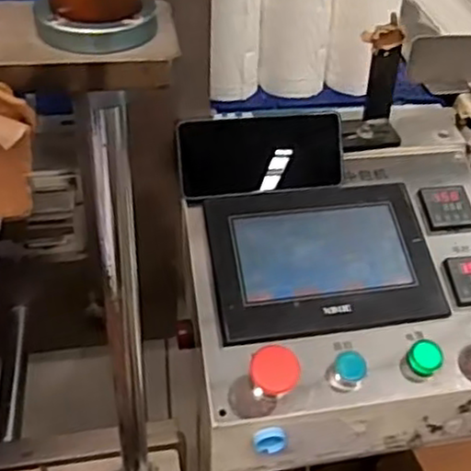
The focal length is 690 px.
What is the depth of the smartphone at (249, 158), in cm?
66.9
